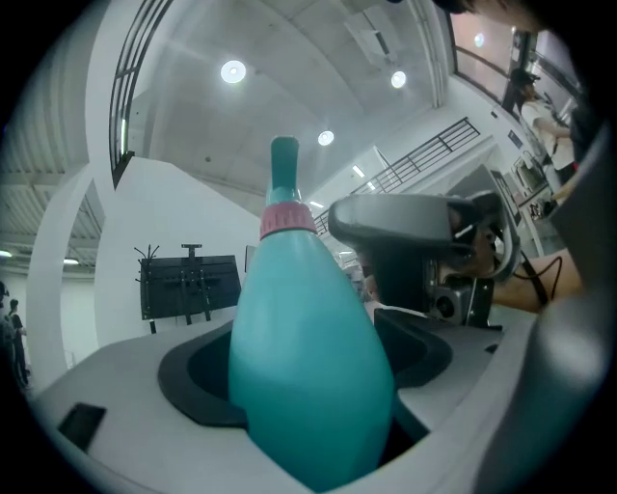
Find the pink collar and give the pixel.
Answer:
[286,221]

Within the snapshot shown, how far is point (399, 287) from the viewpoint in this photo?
0.247ft

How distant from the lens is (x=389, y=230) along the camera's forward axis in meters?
0.062
